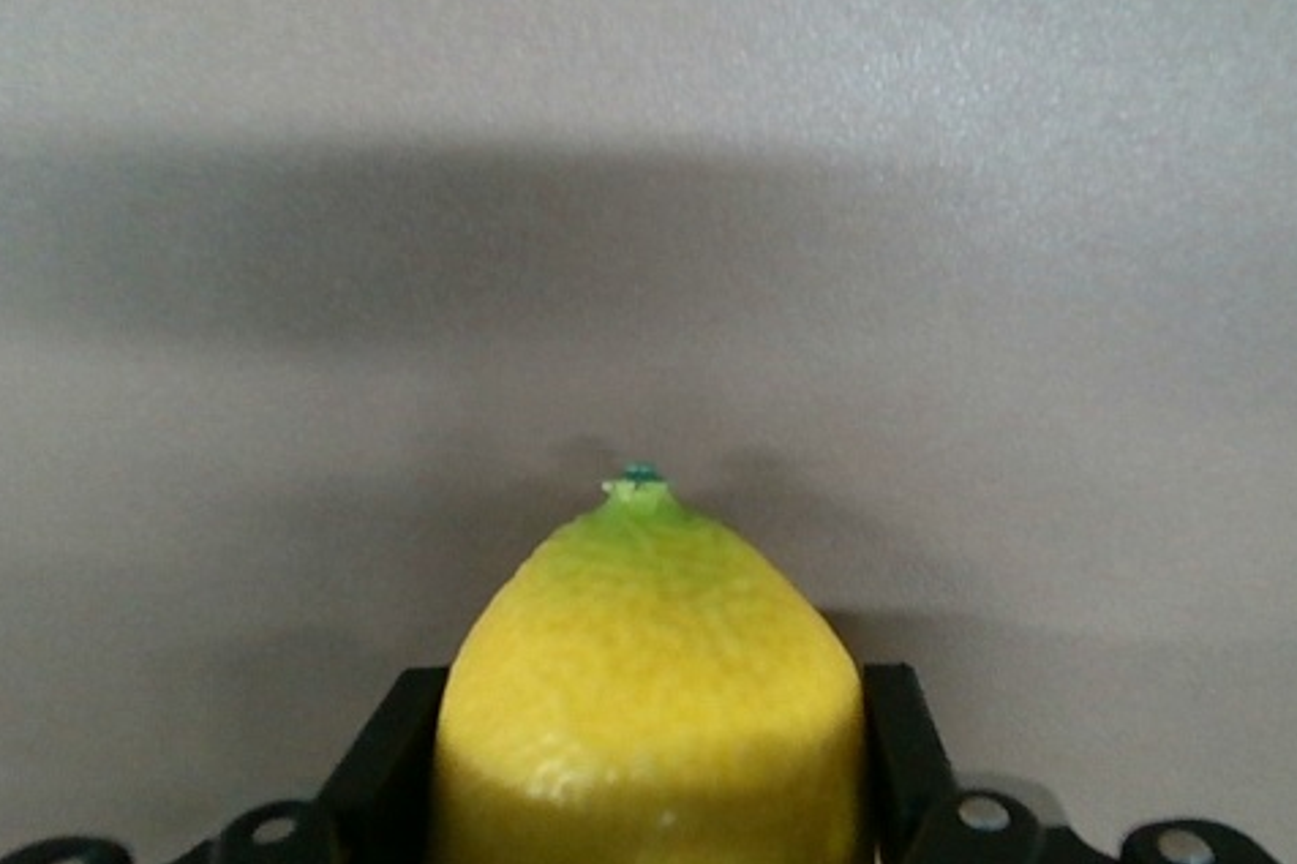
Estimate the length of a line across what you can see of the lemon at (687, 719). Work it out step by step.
Physical span ≈ 5.2 cm
Edges: (440, 719), (862, 719)
Span in the image = 862 − 440 = 422 px
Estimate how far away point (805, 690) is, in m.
0.126
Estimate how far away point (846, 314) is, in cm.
15.7
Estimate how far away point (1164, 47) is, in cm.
15.1
